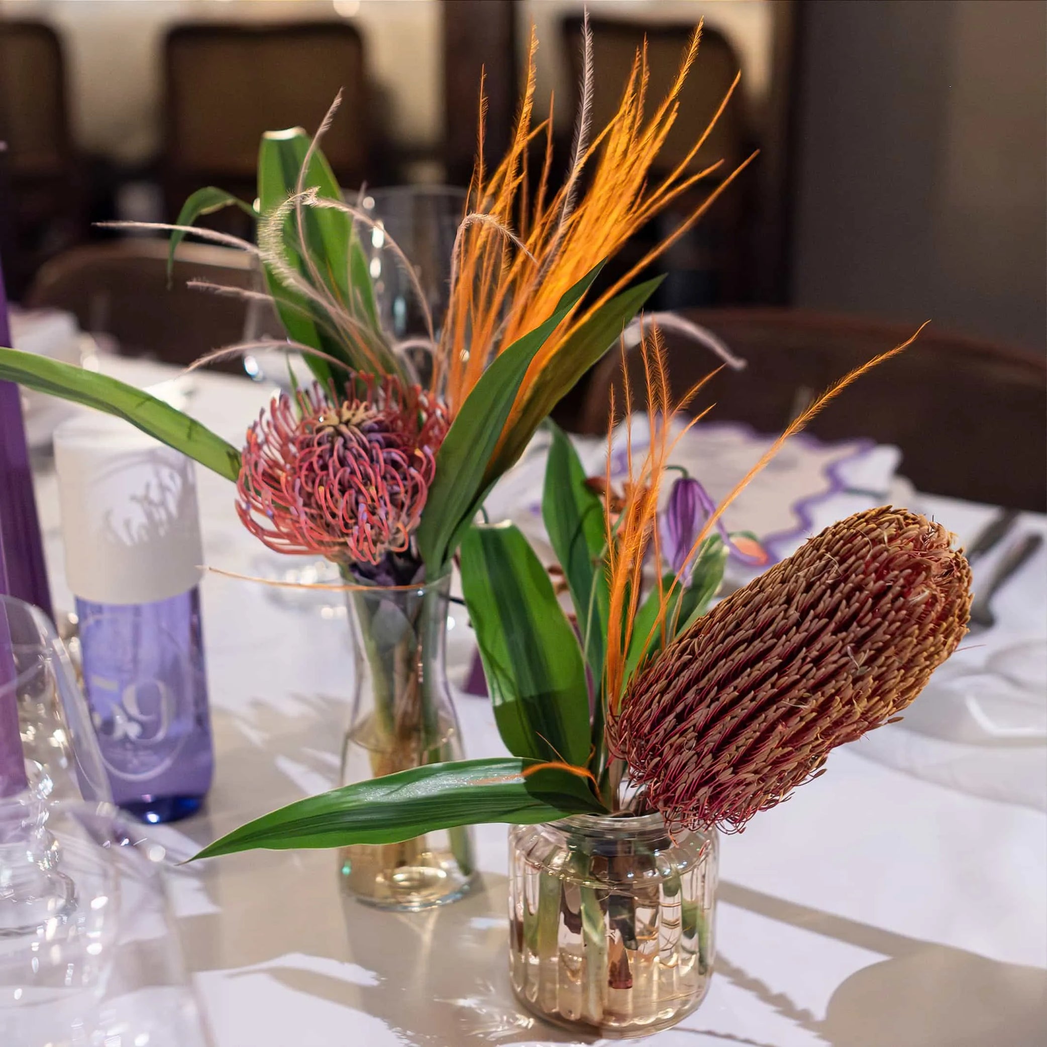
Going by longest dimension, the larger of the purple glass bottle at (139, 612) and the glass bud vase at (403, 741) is the purple glass bottle.
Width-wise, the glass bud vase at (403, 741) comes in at 55 millimeters.
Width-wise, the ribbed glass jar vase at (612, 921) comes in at 88 millimeters.
